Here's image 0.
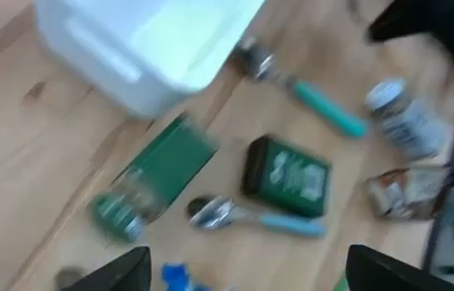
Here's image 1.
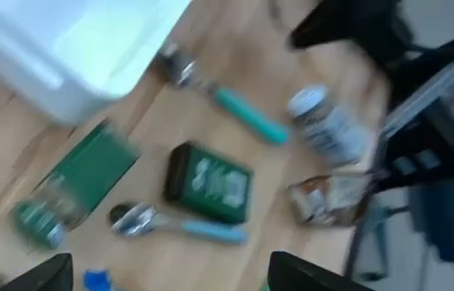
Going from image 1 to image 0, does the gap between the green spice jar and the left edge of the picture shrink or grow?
grow

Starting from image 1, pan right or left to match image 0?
left

